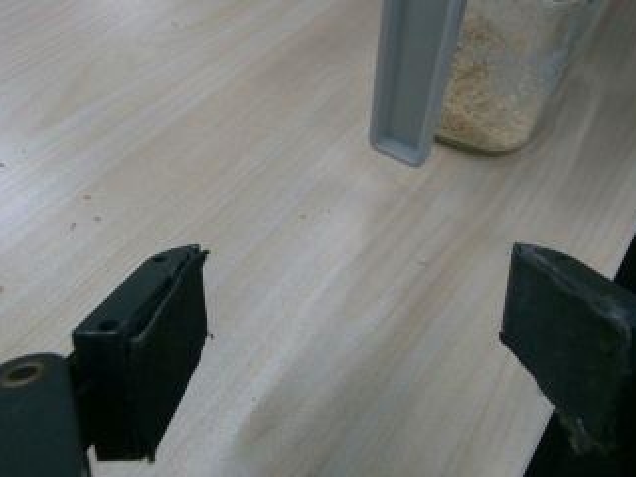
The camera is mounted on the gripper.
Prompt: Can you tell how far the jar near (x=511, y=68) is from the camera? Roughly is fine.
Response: About 15 cm

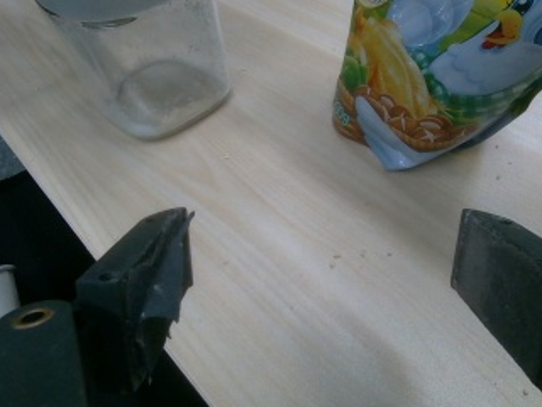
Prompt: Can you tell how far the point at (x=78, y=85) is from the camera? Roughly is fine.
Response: About 26 cm

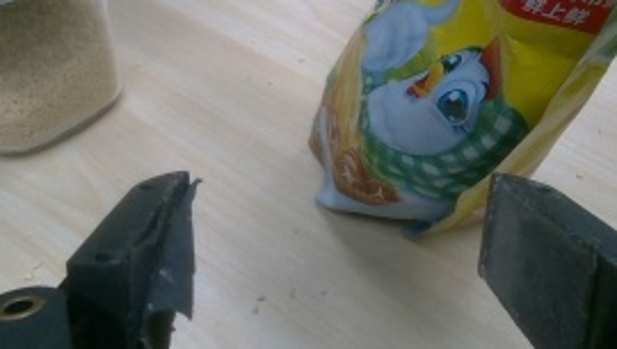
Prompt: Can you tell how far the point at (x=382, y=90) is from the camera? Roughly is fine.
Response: About 16 cm

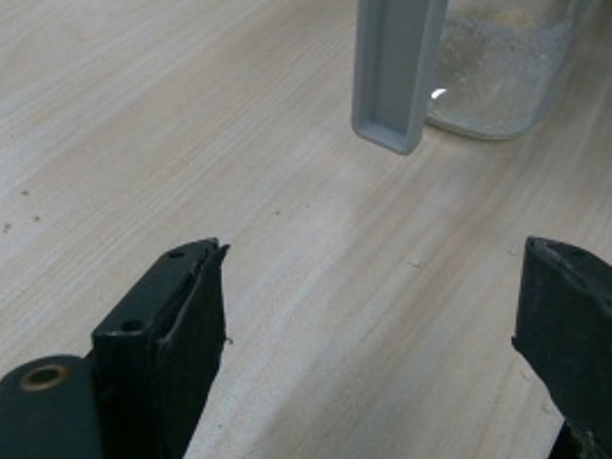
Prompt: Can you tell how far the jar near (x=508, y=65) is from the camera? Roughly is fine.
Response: About 16 cm

